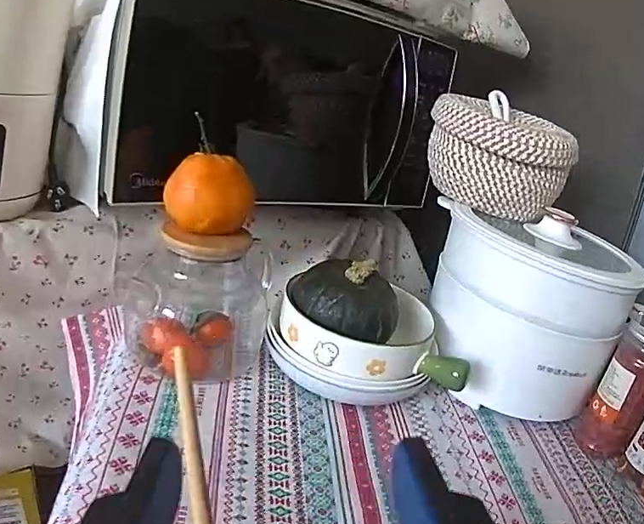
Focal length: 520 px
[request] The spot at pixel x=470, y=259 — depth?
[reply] Maybe 48.9 centimeters.
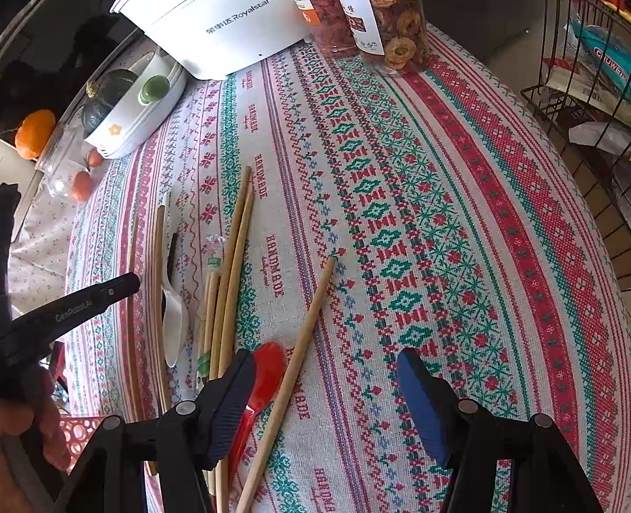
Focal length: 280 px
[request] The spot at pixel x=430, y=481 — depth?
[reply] Maybe 9.3 centimeters.
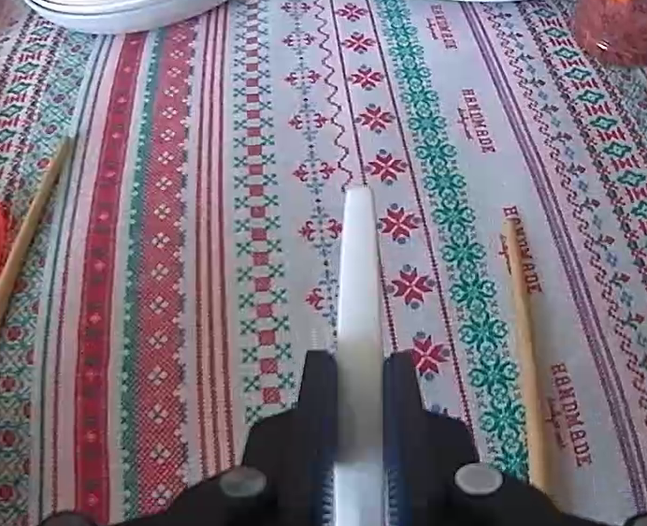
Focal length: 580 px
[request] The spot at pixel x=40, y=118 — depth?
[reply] Maybe 26.7 centimeters.
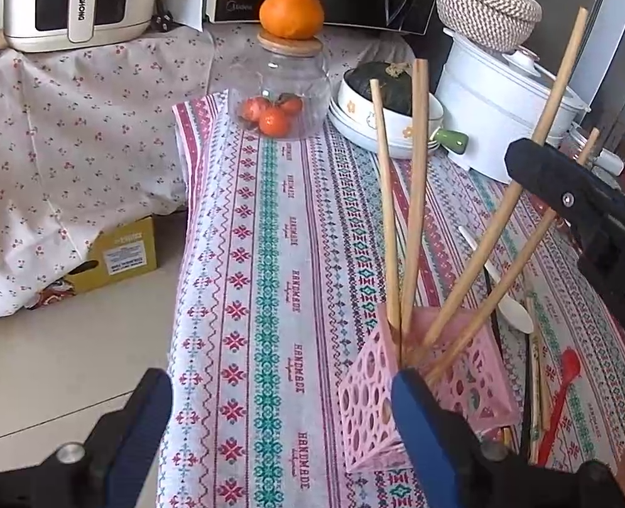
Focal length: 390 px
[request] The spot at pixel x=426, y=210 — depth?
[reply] Maybe 44.9 centimeters.
